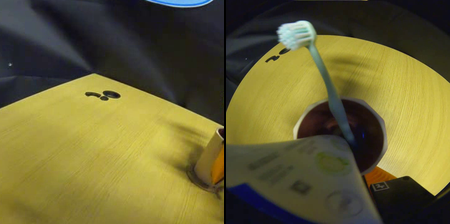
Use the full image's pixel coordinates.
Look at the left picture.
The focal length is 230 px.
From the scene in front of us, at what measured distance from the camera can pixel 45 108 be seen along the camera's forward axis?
51.5 cm

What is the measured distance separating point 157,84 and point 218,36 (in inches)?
10.74

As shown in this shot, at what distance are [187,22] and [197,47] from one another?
0.09 m

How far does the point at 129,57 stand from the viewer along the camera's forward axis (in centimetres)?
73.4

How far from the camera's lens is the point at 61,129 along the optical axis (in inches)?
17.68

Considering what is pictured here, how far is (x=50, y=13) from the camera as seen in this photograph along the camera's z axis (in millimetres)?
678

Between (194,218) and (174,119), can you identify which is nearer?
(194,218)

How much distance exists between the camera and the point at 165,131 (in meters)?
0.56

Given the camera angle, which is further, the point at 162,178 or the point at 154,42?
the point at 154,42

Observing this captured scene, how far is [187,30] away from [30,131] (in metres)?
0.51

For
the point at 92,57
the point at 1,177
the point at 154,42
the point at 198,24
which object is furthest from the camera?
the point at 92,57

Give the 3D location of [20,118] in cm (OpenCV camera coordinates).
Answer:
(-18.9, 0.9, 45.4)

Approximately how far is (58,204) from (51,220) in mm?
32

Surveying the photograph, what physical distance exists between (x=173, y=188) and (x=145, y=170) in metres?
0.06

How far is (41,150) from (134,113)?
310 mm

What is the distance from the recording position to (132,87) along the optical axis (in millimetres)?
831

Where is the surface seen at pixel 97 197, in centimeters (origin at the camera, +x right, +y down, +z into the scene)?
(-2.1, 13.6, 30.2)

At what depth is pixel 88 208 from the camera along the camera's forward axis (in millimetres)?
278

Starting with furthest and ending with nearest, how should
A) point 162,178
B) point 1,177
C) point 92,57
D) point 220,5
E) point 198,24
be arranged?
point 92,57, point 198,24, point 220,5, point 162,178, point 1,177

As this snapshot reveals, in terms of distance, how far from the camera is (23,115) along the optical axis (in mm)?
465

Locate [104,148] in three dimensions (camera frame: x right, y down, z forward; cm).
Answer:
(-1.3, 7.8, 42.6)

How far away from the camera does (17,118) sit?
1.477ft
